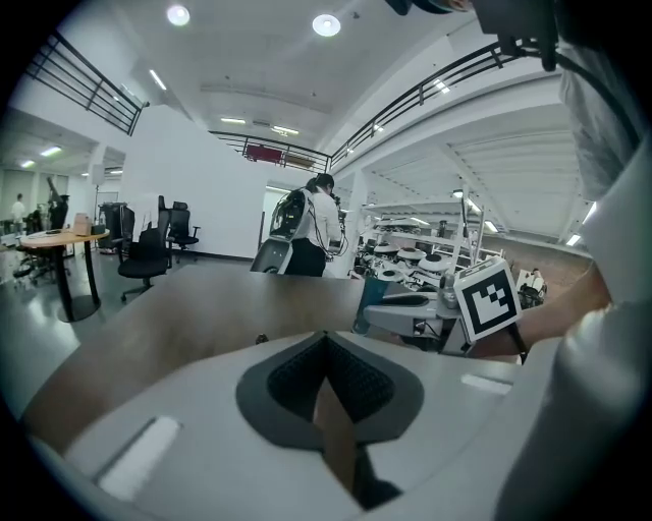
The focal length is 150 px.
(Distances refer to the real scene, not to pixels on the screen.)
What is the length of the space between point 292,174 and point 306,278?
470.2cm

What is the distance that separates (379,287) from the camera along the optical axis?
8.36 inches

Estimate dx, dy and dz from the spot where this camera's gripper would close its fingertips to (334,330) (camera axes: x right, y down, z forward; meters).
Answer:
(0.016, 0.127, 0.253)

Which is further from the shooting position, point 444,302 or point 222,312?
point 222,312

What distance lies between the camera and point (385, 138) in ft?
6.309

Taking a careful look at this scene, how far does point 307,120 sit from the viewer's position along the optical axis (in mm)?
5309

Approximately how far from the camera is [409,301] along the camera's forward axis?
21.1cm

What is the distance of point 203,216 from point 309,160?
370.3 cm

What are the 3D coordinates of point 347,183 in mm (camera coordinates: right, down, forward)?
(634, -2059, 3991)

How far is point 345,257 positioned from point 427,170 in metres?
2.380

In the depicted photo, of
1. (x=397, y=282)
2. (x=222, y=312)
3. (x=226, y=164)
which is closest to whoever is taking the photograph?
(x=222, y=312)

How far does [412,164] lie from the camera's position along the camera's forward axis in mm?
2393

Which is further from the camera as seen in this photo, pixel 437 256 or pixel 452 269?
pixel 437 256

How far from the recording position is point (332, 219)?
1.173 meters

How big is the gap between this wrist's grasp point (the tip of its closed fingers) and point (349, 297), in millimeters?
494

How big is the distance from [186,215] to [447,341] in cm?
386.5

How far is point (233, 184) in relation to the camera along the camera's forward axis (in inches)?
111.14

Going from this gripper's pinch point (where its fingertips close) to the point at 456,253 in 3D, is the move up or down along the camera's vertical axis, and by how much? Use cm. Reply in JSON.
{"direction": "up", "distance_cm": 9.0}

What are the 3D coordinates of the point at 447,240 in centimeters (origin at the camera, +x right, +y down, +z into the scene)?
(115.1, -16.3, 122.0)

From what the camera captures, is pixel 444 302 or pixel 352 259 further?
pixel 352 259

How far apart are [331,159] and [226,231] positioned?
416.4cm

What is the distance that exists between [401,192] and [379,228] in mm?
2350

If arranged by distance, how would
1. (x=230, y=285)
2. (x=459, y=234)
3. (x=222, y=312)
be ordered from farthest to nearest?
1. (x=459, y=234)
2. (x=230, y=285)
3. (x=222, y=312)

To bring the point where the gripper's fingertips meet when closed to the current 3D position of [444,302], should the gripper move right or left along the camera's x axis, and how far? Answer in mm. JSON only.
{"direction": "right", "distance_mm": 133}

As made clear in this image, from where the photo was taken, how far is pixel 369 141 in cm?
225.5

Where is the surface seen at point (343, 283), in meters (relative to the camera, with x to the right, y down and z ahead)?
(0.093, 0.126, 0.748)

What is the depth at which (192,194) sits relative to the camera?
2482 mm
